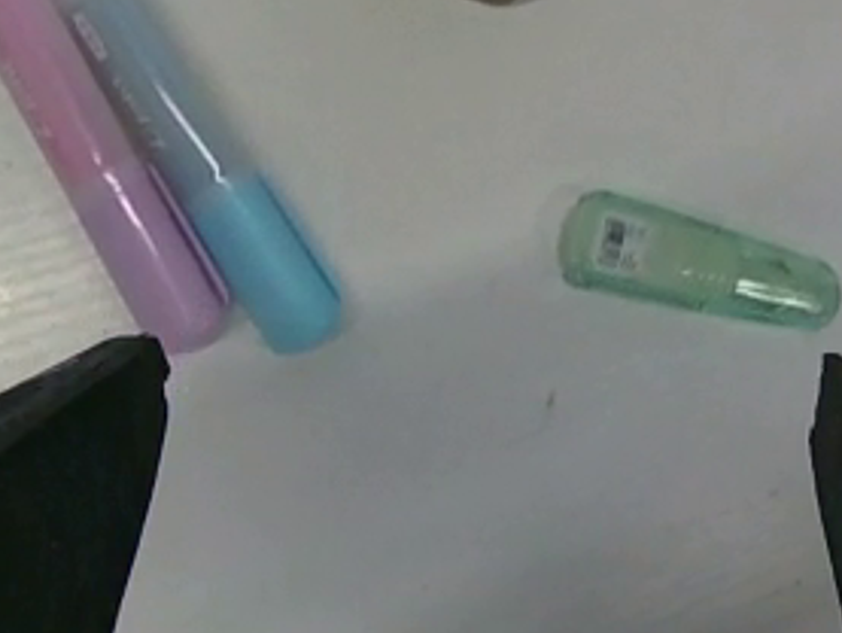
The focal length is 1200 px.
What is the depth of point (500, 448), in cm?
31.9
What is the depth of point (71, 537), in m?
0.122
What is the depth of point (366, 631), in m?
0.303
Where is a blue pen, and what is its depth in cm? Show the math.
Pixel: (202, 162)
Opposite edges: (147, 158), (213, 115)
Size in the image = √((213 - 147)² + (158 - 115)²) = 79 px
Physical size ≈ 1.9 cm
Distance = focal length · physical size / size in the image = 1200 · 1.9 / 79 = 28.9 cm
